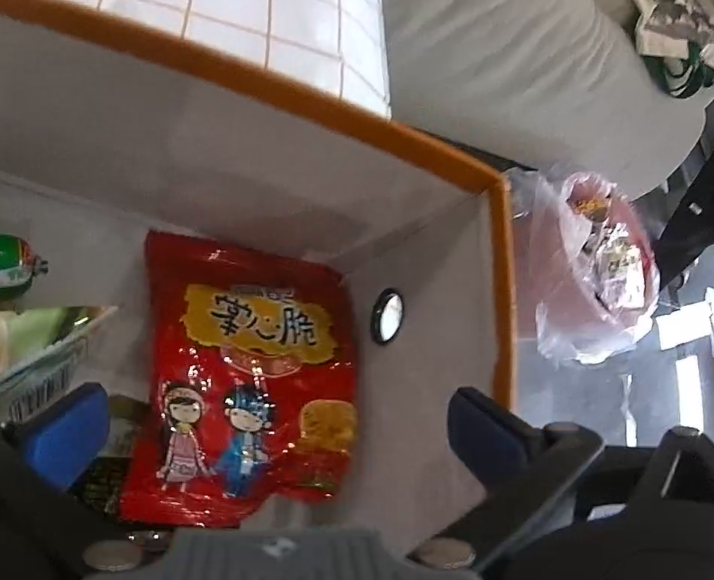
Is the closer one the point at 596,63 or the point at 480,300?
the point at 480,300

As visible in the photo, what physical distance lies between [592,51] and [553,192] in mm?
187

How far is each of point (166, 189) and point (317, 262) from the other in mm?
76

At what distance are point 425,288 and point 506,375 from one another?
0.056m

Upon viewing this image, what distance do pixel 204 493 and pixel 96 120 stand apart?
129 mm

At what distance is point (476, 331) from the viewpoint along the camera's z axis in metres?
0.176

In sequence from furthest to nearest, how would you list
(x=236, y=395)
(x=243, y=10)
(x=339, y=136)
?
1. (x=243, y=10)
2. (x=236, y=395)
3. (x=339, y=136)

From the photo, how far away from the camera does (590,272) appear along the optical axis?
0.676m

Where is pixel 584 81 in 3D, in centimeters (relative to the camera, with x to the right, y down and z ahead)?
(29.4, -25.5, 63.9)

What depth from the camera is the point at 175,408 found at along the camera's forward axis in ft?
0.599

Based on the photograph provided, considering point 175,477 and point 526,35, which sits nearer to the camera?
point 175,477

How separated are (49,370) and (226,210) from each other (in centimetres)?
9.5

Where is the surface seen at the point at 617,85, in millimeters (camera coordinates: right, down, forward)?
(351, -259, 652)

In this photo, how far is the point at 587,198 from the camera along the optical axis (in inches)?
28.55

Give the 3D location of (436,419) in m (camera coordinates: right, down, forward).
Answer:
(0.027, 0.042, 0.182)

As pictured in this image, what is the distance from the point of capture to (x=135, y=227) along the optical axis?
0.224 meters

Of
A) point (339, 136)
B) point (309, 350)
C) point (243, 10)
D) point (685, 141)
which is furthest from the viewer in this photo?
point (685, 141)

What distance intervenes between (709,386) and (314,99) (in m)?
1.559

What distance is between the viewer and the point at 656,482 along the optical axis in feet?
0.237

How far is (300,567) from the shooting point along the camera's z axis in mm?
55

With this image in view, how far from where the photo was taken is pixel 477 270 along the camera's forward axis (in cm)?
18.1

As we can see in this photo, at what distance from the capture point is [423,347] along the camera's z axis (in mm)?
198

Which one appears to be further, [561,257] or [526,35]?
[561,257]
